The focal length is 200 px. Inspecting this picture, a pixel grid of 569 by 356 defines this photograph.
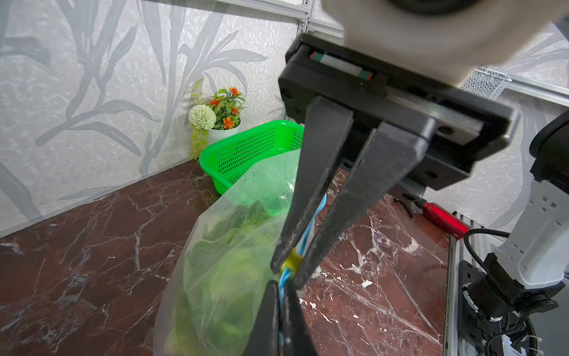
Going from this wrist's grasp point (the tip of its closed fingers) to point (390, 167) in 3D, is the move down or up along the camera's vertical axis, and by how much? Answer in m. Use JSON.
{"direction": "up", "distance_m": 0.054}

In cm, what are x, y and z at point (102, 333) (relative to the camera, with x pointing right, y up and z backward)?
(-26.2, -21.1, -28.8)

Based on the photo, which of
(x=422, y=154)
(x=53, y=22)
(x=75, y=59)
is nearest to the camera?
(x=422, y=154)

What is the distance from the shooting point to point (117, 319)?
11.90 inches

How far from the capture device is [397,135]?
0.258 ft

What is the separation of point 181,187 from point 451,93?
0.548 meters

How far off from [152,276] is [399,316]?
468mm

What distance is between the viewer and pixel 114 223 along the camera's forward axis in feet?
1.345

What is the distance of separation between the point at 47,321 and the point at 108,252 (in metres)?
0.104

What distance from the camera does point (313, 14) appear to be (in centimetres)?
70.3

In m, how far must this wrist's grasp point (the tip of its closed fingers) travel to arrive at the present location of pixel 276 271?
0.008

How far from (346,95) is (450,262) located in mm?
627

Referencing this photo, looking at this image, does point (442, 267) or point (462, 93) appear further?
point (442, 267)

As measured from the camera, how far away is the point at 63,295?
1.018 ft

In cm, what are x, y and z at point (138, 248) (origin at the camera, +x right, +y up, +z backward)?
(-27.8, -12.9, -38.3)

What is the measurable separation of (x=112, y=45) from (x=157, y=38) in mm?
86

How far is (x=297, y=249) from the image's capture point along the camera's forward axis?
102mm

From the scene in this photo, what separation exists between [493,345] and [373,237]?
0.850 ft

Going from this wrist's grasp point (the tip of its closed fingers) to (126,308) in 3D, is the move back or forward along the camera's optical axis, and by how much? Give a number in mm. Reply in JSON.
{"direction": "forward", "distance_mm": 219}

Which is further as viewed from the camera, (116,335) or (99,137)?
(99,137)

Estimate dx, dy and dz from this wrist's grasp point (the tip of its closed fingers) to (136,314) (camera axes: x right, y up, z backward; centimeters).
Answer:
(-22.9, -15.0, -21.6)

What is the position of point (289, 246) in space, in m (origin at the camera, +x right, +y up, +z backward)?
(0.003, -0.031, -0.094)

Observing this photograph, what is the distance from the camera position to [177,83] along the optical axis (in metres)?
0.504

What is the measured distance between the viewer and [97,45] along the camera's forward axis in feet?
1.188

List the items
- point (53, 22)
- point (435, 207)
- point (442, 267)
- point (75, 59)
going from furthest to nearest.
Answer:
1. point (435, 207)
2. point (442, 267)
3. point (75, 59)
4. point (53, 22)

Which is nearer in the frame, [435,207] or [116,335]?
[116,335]

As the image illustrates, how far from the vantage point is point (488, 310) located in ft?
1.302
